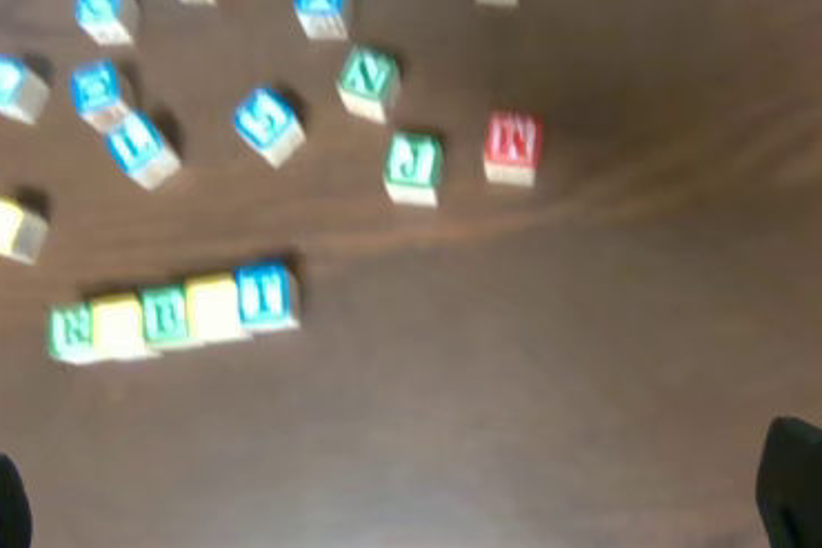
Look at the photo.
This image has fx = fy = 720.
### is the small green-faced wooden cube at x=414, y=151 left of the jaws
No

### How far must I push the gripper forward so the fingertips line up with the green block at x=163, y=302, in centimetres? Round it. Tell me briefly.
Looks like 30 centimetres.

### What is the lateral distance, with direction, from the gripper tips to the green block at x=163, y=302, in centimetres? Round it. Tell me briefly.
From here, 13 centimetres to the left.

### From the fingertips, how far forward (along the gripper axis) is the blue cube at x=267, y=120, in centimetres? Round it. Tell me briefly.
Roughly 37 centimetres.

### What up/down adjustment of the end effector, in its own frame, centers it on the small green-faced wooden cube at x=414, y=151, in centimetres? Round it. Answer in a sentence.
Move the gripper 6 centimetres down.

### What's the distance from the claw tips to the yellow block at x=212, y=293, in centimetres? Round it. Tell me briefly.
Approximately 35 centimetres.

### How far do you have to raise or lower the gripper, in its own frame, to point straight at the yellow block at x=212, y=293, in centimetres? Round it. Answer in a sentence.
The gripper should go 14 centimetres down.

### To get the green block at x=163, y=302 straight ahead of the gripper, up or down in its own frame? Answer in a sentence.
The gripper should go down.

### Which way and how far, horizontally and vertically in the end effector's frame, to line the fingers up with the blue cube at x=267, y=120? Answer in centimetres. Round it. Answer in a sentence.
You'd move 7 centimetres to the left and 5 centimetres down.

